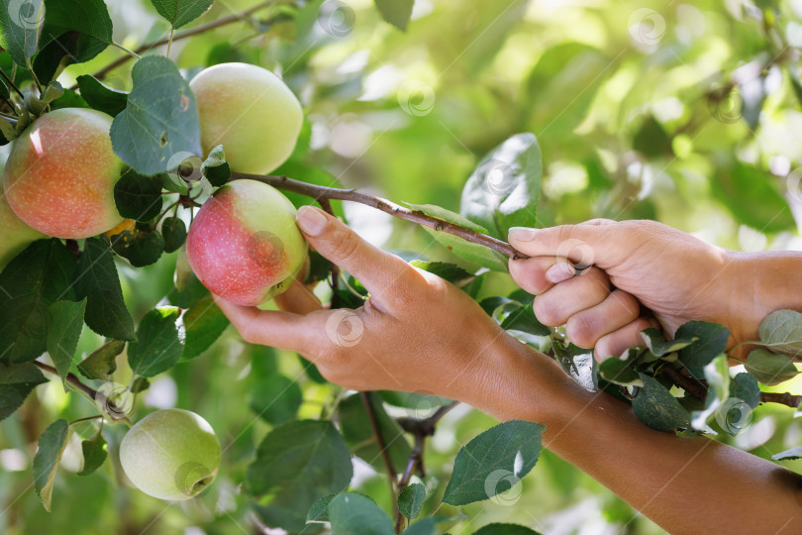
Q1. What distance separates the green apple seen at (246,243) from the small green apple seen at (247,116), in centimeters? Round it. Just the number.
A1. 8

Q2. Please tell me the depth of the small green apple seen at (247,116) as seen from the camera. I need it in centimeters. Round it. Just the number.
A2. 51

Q3. farther from camera: the surface at (216,130) than the surface at (167,147)?
A3. Yep.

